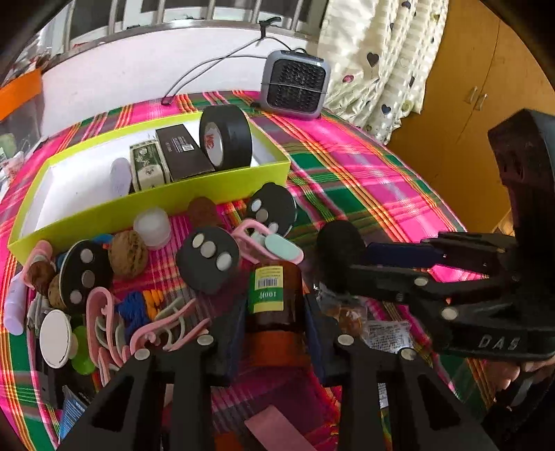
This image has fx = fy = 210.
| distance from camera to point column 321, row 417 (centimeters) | 9.1 |
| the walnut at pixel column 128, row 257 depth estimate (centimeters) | 10.6 |
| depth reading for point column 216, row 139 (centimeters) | 17.4 |
